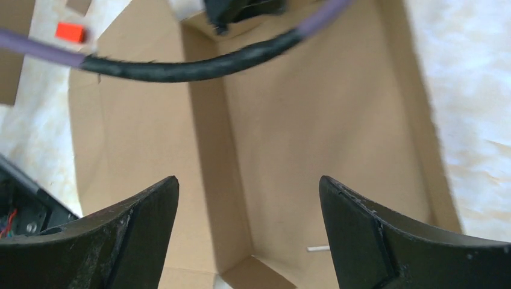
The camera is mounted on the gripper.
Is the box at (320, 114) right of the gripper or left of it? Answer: right
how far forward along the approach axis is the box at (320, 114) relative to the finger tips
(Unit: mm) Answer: 118 mm
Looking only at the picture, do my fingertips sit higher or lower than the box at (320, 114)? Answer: lower
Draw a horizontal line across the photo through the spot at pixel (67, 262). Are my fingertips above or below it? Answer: above
